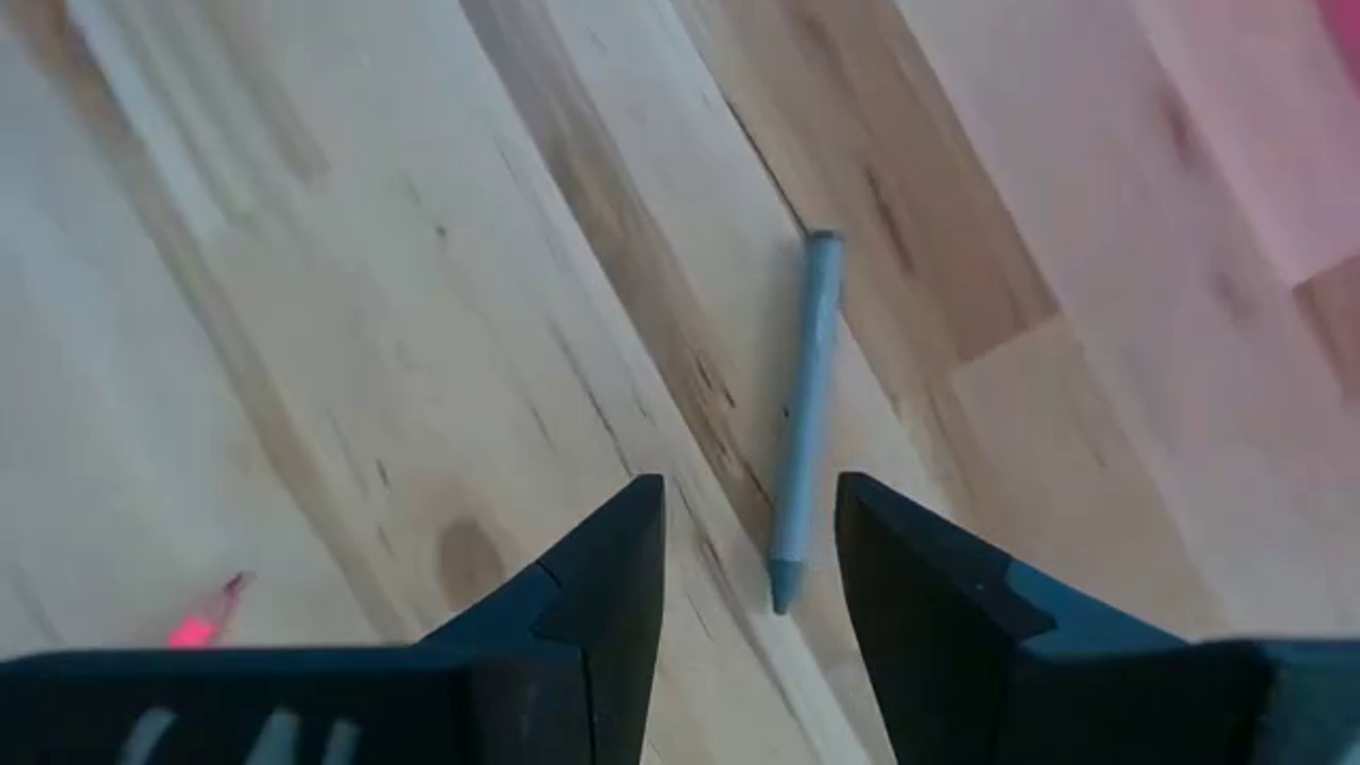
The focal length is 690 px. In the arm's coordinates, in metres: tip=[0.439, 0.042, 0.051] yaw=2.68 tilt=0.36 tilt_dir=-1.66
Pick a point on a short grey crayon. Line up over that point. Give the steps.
Short grey crayon: at (797, 415)
Where the gripper would land: (769, 458)
Offset right in the image ≈ 0.007 m
Offset up in the image ≈ 0.010 m
Image right, in the arm's axes = (cos(yaw), sin(yaw)) = (cos(2.68), sin(2.68)) = (-0.895, 0.445)
Image up, in the arm's axes = (-sin(yaw), cos(yaw)) = (-0.445, -0.895)
Move = offset right × image right + offset up × image up = 0.007 × (-0.895, 0.445) + 0.010 × (-0.445, -0.895) = (-0.011, -0.006) m
Goal = tip + move = (0.439, 0.042) + (-0.011, -0.006) = (0.428, 0.036) m
Distance to move = √((-0.011)² + (-0.006)²) = 0.013 m
Lined up before the move (within 0.02 m)? 0.013 < 0.02, so yes
